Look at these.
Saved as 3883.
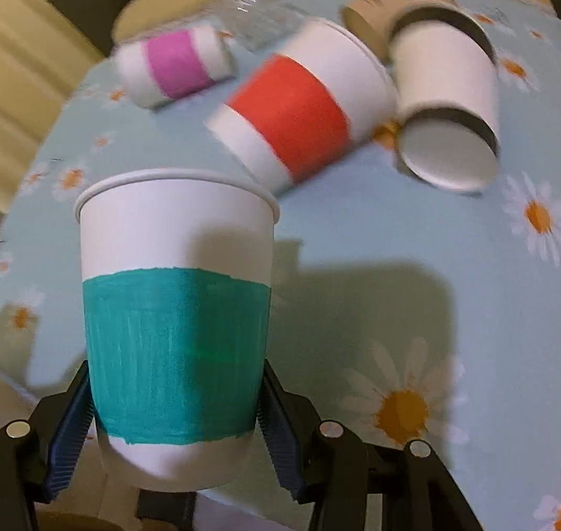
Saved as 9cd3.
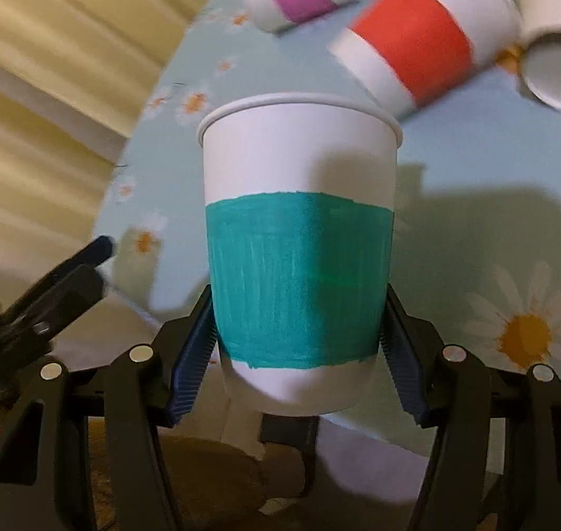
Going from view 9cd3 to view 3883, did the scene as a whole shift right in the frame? no
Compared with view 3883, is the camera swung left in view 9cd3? yes
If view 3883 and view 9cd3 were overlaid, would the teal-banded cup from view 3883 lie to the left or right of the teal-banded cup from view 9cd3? left
